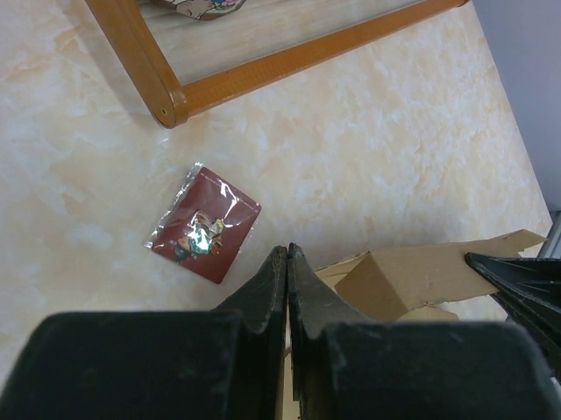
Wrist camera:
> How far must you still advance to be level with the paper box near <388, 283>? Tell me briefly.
0.9 inches forward.
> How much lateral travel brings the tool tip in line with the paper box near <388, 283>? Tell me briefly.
2.5 inches to the right, approximately.
